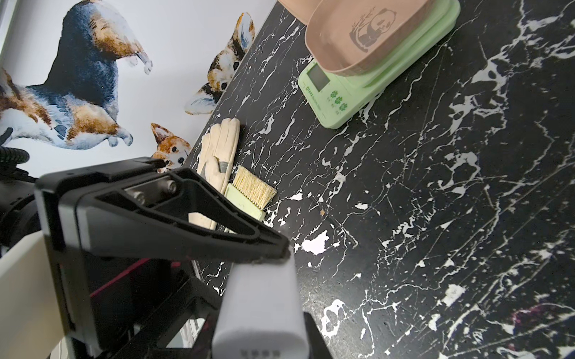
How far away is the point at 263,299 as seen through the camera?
0.265 feet

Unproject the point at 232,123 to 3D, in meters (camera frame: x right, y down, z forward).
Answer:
(-0.121, -0.111, 0.513)

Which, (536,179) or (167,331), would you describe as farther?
(536,179)

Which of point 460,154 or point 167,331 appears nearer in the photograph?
point 167,331

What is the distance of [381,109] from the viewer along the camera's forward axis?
1.065 feet

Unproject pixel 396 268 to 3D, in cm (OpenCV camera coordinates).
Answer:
(11.0, 8.5, 25.5)

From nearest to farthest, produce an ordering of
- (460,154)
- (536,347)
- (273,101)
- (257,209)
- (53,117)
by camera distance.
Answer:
(536,347), (460,154), (257,209), (273,101), (53,117)

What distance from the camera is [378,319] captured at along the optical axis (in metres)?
0.250

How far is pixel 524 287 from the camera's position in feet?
0.657

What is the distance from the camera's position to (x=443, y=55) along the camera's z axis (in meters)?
0.298

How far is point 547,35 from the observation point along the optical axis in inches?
9.68

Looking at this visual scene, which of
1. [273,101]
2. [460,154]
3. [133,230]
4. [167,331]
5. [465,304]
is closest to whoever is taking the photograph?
[133,230]

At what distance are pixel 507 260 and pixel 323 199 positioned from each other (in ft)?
0.599

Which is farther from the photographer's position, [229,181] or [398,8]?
[229,181]

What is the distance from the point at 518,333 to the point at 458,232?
2.99 inches

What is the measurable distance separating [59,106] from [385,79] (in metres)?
0.677

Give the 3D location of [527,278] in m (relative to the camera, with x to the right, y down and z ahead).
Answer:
(0.182, 0.071, 0.201)

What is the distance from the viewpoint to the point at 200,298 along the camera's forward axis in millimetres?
143

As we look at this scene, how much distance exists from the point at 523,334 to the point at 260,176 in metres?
0.345

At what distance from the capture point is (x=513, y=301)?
0.201 meters

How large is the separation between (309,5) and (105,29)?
43.6 centimetres

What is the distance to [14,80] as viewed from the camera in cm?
45.1

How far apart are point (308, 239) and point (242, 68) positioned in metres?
0.447
